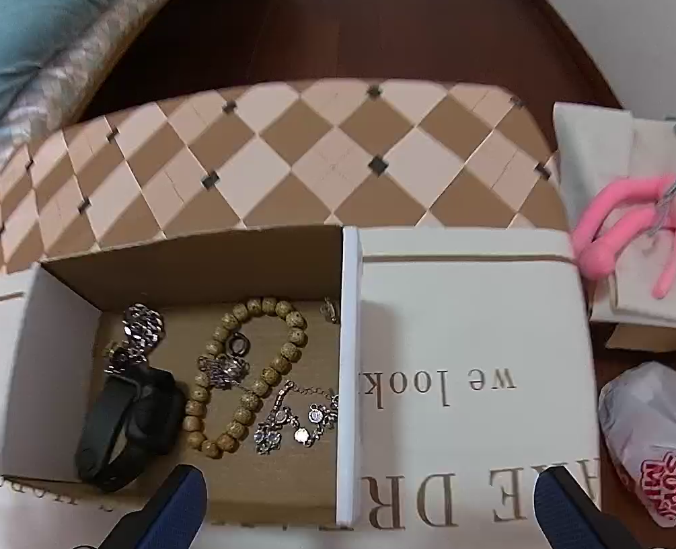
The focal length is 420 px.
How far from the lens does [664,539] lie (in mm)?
448

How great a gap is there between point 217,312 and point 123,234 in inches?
4.43

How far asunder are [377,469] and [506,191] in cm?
19.7

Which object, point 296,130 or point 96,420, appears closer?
point 96,420

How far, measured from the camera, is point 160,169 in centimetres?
30.5

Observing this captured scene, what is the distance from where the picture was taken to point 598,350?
0.625m

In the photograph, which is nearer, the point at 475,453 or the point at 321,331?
the point at 475,453

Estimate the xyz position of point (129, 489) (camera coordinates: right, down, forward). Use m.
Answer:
(-0.124, 0.116, 0.193)

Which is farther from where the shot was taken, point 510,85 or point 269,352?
point 510,85

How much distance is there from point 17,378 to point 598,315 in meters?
0.615

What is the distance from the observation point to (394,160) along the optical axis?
283 millimetres

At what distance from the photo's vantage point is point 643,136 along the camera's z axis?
586 millimetres

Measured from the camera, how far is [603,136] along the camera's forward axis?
0.601m

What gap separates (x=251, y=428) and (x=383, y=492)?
0.251ft

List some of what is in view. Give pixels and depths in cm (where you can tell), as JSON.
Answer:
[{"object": "white plastic bag", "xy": [669, 441], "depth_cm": 41.6}, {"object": "black smartwatch", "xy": [130, 427], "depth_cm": 17.0}, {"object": "silver charm bracelet", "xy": [299, 421]}, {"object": "open cardboard box", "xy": [212, 267], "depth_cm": 20.5}, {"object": "silver chain", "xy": [144, 323]}, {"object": "wooden bead bracelet", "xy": [299, 334]}]

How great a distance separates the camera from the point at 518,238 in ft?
0.807

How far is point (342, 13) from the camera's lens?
1.245 metres

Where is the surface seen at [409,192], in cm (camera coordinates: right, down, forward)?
(4.6, -5.5, 26.8)
